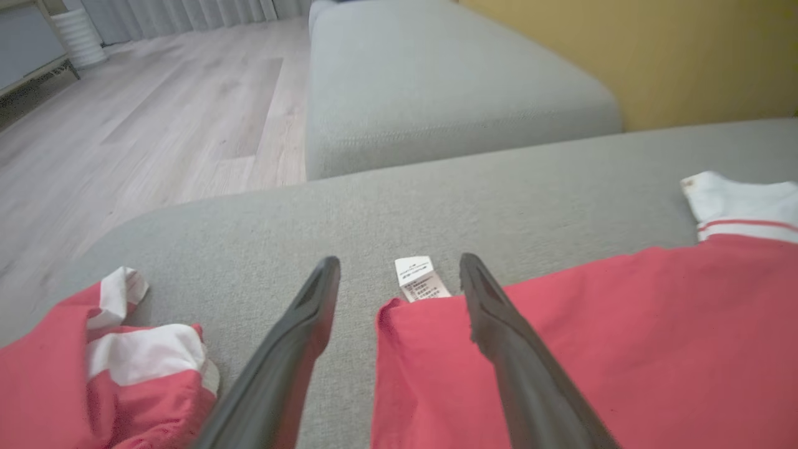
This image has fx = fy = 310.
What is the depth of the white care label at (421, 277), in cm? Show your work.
Actual size ≈ 2.8 cm
Endpoints: (398, 281), (438, 275)
Size in the image = √((438 - 398)² + (281 - 275)²) = 40 px
Depth = focal length × actual size / size in the image = 310 × 2.8 / 40 = 21.7 cm
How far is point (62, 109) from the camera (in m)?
1.61
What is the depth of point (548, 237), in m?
0.23
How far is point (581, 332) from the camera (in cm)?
17.4
